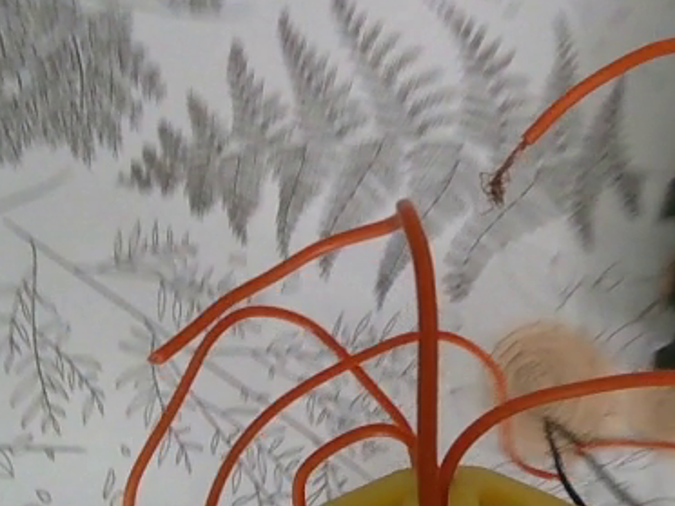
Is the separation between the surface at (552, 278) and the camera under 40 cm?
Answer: yes
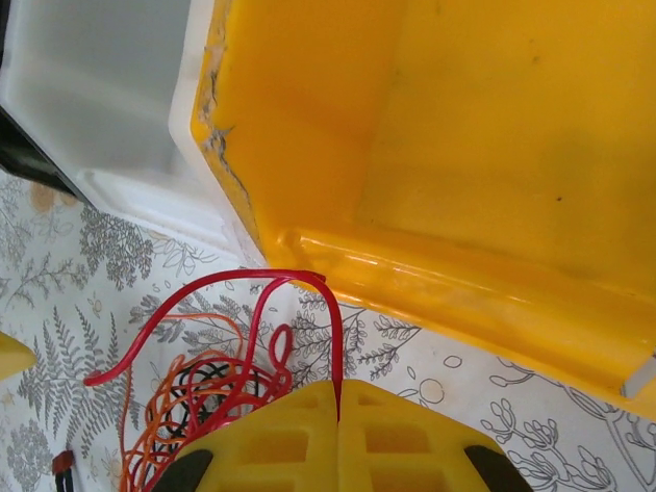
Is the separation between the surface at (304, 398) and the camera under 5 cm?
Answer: no
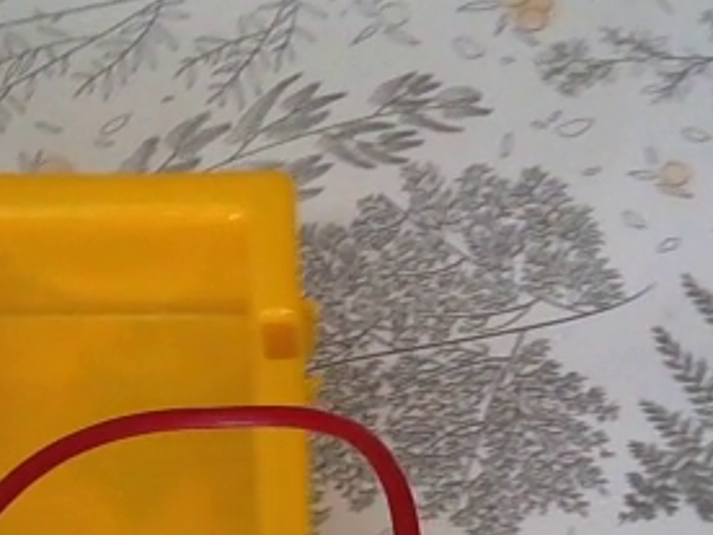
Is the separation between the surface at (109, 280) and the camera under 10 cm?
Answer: no
